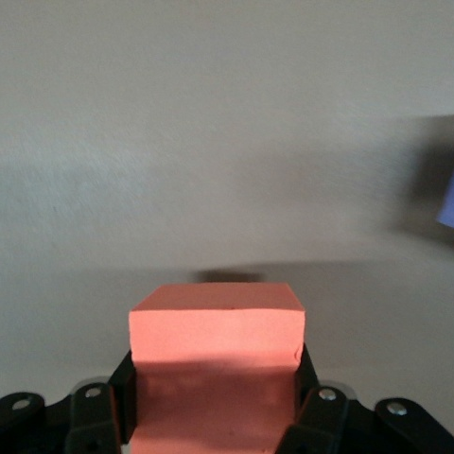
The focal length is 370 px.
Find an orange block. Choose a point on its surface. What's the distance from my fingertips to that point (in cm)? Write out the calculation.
Where the fingertips would meet: pixel (220, 369), depth ≈ 16.4 cm
Orange block: pixel (216, 347), depth ≈ 12.6 cm
Forward = object depth - fingertip depth = 12.6 - 16.4 = -3.8 cm
Right of the fingertips ≈ 0.1 cm
Down from the fingertips ≈ -2.2 cm
Total distance = sqrt(forward^2 + right^2 + down^2) = sqrt((-3.8)^2 + 0.1^2 + (-2.2)^2) = 4.4 cm
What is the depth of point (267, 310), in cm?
12.5
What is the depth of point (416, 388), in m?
0.21
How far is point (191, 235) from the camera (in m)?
0.21
